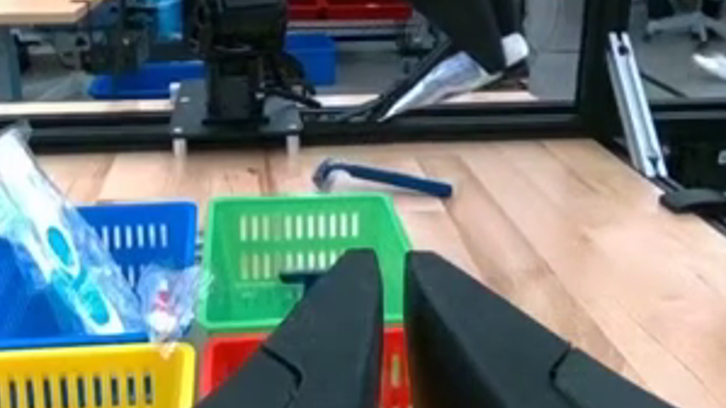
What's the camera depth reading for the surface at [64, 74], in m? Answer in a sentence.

The distance between the lens and the surface at [64, 74] is 3.368 metres.

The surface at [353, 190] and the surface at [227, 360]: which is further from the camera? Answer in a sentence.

As for the surface at [353, 190] and the surface at [227, 360], the farther away is the surface at [353, 190].

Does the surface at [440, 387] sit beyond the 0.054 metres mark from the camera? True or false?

True

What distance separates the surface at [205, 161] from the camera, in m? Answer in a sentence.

Measured from the camera, the surface at [205, 161] is 0.719 metres away.

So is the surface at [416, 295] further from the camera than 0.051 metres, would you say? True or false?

True

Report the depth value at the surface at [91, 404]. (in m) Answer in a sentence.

The estimated depth of the surface at [91, 404] from the camera is 0.335 metres.

